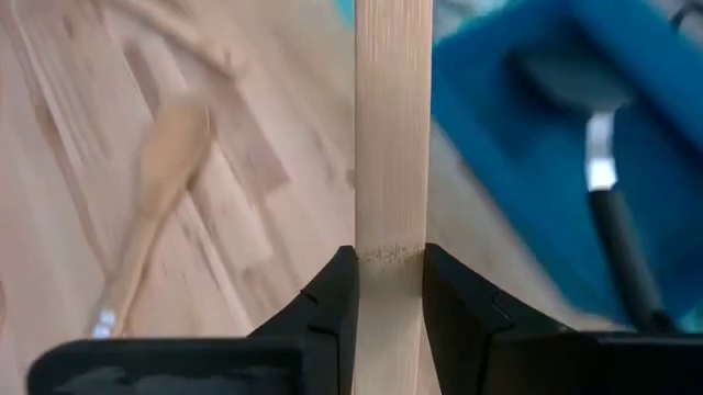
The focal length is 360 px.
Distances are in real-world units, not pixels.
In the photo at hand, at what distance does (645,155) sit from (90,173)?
51.6 centimetres

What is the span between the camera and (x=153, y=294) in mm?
303

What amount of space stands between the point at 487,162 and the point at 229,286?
23.7 centimetres

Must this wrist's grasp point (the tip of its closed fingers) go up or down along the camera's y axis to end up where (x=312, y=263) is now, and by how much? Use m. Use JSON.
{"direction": "down", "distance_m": 0.039}

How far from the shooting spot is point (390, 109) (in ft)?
0.302

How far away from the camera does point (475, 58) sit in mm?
330

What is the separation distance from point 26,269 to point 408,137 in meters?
0.385

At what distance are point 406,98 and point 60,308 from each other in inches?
14.21

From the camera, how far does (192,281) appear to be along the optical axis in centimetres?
30.6

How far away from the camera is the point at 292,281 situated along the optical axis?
0.303 meters

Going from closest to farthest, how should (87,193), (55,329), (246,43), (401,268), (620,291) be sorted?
(401,268) < (620,291) < (55,329) < (87,193) < (246,43)

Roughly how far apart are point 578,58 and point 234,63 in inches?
13.11

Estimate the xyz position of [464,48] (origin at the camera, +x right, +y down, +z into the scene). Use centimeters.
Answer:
(9.2, -12.9, 30.9)

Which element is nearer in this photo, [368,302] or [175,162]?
[368,302]

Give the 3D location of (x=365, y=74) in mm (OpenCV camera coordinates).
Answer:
(2, -31, 90)

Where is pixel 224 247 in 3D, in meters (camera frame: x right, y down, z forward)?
(-0.117, 0.044, 0.313)

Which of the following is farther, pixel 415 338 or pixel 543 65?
pixel 543 65

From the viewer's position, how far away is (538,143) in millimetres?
331

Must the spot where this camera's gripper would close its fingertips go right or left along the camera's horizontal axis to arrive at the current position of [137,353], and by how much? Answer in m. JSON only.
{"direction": "left", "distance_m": 0.032}

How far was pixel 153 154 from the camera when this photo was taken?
0.332 m

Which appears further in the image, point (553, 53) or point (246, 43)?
point (246, 43)

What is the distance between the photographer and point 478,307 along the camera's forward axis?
66mm

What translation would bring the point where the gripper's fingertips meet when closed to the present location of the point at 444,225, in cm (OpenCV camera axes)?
(6.5, 0.6, 20.3)

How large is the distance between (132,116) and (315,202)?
0.680 feet

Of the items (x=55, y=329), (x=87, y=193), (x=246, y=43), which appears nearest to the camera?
(x=55, y=329)

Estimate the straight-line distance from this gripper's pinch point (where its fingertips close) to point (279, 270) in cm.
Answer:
21.6

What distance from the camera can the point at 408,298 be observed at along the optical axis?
10.1 cm
